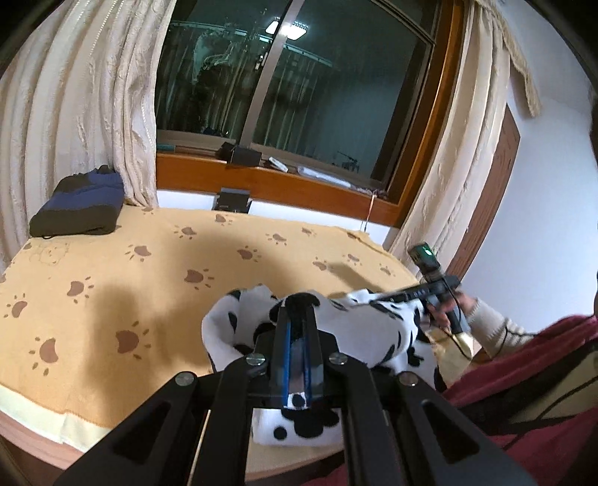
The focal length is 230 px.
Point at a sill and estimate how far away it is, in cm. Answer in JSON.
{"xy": [177, 171], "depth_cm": 60.0}
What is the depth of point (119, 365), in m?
0.208
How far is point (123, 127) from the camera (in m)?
0.396
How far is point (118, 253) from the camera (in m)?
0.383
